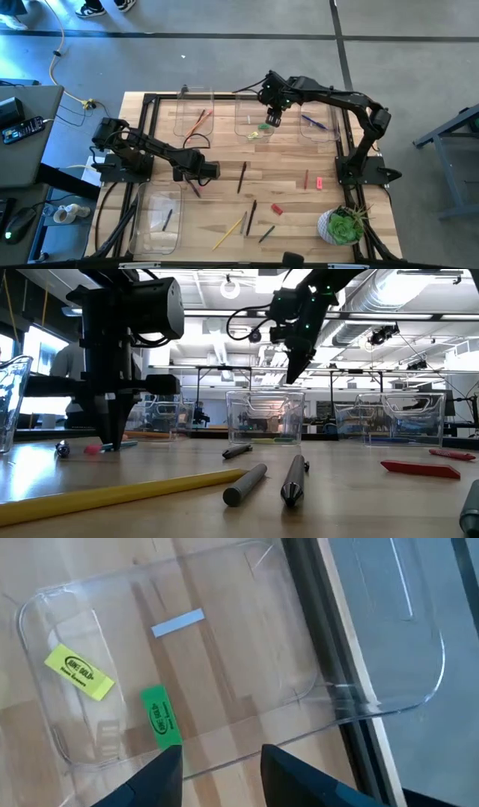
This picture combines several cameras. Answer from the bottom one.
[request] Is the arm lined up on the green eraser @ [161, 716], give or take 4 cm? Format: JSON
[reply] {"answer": false}
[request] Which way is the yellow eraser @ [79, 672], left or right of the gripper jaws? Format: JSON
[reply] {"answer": "left"}
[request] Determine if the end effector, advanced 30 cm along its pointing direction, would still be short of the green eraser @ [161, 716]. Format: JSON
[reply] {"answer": false}
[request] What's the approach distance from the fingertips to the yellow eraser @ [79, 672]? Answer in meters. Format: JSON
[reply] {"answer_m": 0.128}
